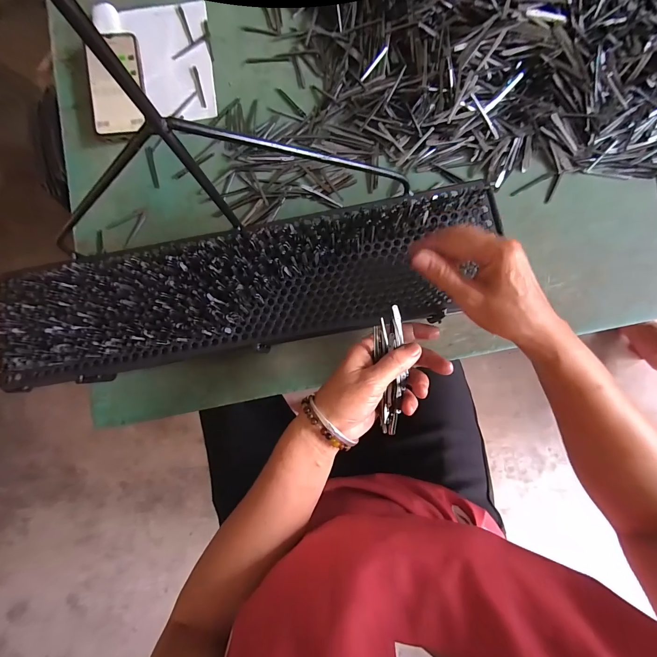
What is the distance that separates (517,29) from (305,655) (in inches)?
26.44

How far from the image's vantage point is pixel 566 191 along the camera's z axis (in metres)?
0.431

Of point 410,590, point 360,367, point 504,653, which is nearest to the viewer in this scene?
point 504,653

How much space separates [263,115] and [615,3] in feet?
1.546

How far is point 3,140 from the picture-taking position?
1.105 meters

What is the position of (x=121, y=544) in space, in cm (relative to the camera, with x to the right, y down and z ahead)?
(-67.1, 70.0, 102.3)

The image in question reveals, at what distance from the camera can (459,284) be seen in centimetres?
26.7

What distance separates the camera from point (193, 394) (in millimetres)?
427

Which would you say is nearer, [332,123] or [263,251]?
[263,251]

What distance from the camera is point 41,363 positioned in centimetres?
35.8

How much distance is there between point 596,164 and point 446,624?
549 millimetres

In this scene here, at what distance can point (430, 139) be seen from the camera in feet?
1.432

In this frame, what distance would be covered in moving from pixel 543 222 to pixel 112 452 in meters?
1.247

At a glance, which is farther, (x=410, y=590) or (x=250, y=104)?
(x=250, y=104)

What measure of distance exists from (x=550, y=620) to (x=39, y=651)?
1.701m

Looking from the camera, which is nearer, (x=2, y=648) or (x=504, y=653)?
(x=504, y=653)

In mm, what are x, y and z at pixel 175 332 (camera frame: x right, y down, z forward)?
(-171, 5, 353)

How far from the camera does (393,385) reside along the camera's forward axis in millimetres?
293

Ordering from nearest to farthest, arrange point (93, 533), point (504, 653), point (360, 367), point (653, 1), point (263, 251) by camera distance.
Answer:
1. point (504, 653)
2. point (360, 367)
3. point (263, 251)
4. point (653, 1)
5. point (93, 533)

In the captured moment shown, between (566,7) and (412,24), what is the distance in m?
0.187

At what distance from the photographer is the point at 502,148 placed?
1.417 feet

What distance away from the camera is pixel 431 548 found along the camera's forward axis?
239 mm

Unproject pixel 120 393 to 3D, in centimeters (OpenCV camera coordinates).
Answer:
(-27.8, 8.7, 42.3)
